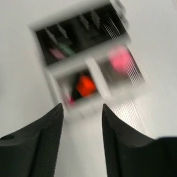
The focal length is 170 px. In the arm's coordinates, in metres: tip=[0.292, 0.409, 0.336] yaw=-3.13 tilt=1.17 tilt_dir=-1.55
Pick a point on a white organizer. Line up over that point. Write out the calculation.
White organizer: at (98, 95)
Spot straight below the gripper: (88, 127)
Error right in the picture: about 0.022 m
Error up in the picture: about 0.058 m
Picture right, in the arm's axes = (cos(yaw), sin(yaw)) = (cos(-3.13), sin(-3.13)) = (-1.000, -0.012)
Picture up, in the arm's axes = (-sin(yaw), cos(yaw)) = (0.012, -1.000)
Move = error right * picture right + error up * picture up = 0.022 * (-1.000, -0.012) + 0.058 * (0.012, -1.000) = (-0.021, -0.058) m
Goal = tip + move = (0.292, 0.409) + (-0.021, -0.058) = (0.271, 0.351) m
Length of the move = sqrt((-0.021)^2 + (-0.058)^2) = 0.062 m
Lined up to begin with (within 0.02 m)? 0.062 >= 0.02, so no
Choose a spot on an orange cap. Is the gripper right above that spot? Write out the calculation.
Orange cap: at (86, 84)
Spot straight below the gripper: (88, 127)
Error right in the picture: about -0.003 m
Error up in the picture: about 0.080 m
Picture right, in the arm's axes = (cos(yaw), sin(yaw)) = (cos(-3.13), sin(-3.13)) = (-1.000, -0.012)
Picture up, in the arm's axes = (-sin(yaw), cos(yaw)) = (0.012, -1.000)
Move = error right * picture right + error up * picture up = -0.003 * (-1.000, -0.012) + 0.080 * (0.012, -1.000) = (0.004, -0.080) m
Goal = tip + move = (0.292, 0.409) + (0.004, -0.080) = (0.296, 0.329) m
Length of the move = sqrt(0.004^2 + (-0.080)^2) = 0.080 m
Lined up (within 0.02 m)? 0.080 >= 0.02, so no
